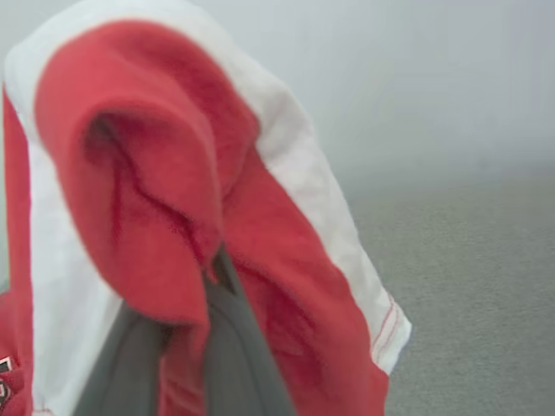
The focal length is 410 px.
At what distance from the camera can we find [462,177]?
1.902 feet

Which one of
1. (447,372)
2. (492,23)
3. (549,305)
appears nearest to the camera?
(447,372)

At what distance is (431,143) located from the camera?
538 mm

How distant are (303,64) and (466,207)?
205 millimetres

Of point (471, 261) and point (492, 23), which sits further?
point (492, 23)

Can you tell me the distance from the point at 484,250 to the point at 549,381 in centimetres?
10.5

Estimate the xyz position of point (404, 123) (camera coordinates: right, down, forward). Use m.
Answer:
(0.141, -0.097, 0.514)

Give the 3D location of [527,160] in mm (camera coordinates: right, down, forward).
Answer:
(297, -58, 573)

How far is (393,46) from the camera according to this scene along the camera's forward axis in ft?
1.463

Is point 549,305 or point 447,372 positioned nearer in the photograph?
point 447,372

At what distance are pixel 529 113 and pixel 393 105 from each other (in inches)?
6.01

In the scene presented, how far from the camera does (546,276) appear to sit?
1.108 ft

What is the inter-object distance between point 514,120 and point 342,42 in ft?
0.749

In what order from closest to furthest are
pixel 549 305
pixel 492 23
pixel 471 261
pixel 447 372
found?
pixel 447 372, pixel 549 305, pixel 471 261, pixel 492 23

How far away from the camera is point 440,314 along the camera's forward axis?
0.318 m

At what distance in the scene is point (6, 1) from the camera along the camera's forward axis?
1.164 ft

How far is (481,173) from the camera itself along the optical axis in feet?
1.890

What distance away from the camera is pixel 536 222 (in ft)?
1.246

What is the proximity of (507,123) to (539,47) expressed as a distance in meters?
0.090

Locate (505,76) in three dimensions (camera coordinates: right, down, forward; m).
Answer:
(0.236, -0.139, 0.487)

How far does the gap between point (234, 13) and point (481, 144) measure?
335mm

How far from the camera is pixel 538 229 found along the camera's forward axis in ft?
1.226
